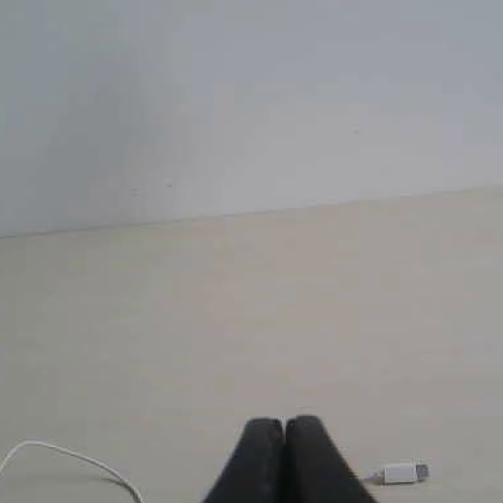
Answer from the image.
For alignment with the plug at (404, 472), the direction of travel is right.
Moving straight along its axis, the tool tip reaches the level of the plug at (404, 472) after 201 millimeters.
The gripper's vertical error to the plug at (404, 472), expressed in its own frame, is 151 millimeters down.
